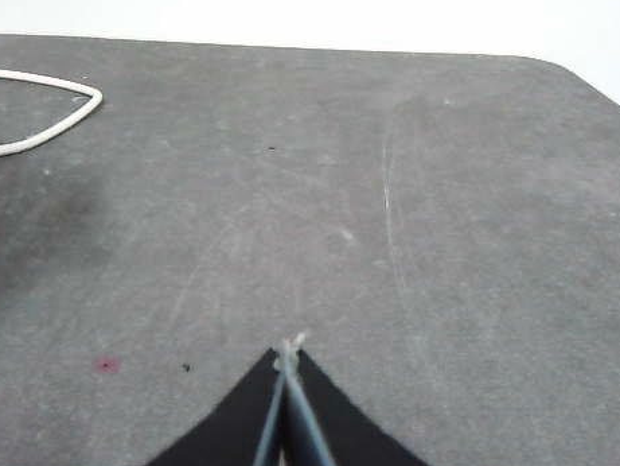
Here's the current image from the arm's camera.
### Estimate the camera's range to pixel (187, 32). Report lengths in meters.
about 0.702 m

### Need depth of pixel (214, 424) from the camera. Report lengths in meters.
about 0.092 m

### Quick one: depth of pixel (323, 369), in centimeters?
about 28.7 cm

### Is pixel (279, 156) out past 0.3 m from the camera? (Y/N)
Y

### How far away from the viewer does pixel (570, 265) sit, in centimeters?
about 38.1 cm

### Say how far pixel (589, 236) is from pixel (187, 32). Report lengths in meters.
about 0.496 m

